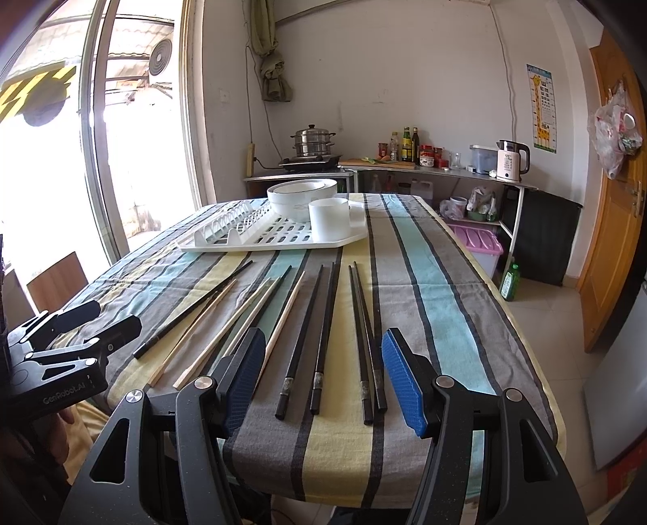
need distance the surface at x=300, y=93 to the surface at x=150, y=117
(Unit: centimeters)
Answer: 198.6
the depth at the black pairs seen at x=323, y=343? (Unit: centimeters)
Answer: 22.9
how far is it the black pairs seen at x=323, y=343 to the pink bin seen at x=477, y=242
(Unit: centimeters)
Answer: 140.9
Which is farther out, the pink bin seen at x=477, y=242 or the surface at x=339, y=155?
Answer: surface at x=339, y=155
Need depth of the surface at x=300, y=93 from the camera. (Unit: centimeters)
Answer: 156.2
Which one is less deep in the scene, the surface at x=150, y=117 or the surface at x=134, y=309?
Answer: surface at x=134, y=309
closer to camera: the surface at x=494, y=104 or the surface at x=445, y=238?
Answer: surface at x=445, y=238
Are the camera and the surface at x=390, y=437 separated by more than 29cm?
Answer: no
